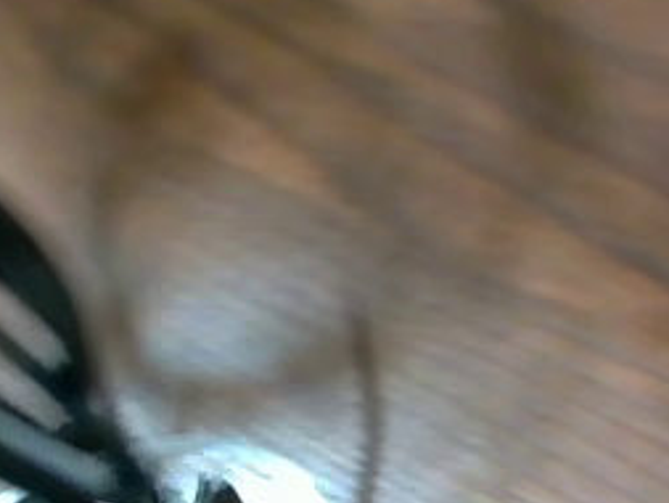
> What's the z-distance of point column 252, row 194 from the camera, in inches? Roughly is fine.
About 8 in
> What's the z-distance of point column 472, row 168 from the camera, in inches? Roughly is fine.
About 8 in
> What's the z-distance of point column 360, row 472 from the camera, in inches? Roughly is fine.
About 8 in
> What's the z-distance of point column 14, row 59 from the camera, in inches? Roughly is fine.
About 9 in
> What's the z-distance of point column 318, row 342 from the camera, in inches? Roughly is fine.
About 8 in
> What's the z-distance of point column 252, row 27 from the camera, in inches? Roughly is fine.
About 8 in
